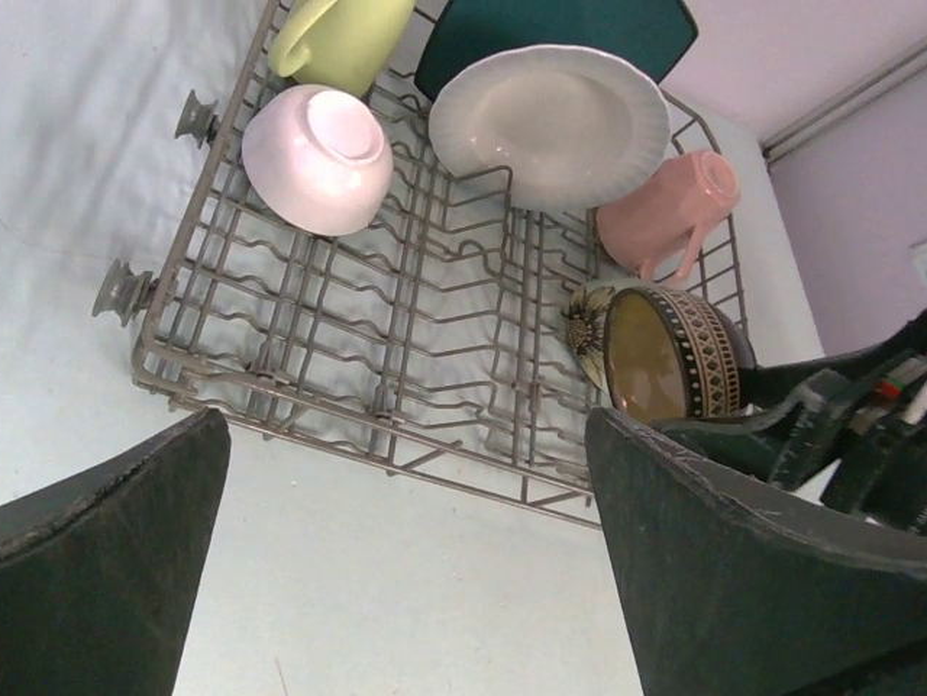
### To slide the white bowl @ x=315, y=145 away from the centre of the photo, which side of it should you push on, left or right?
Right

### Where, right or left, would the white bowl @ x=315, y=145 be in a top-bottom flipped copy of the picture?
Left

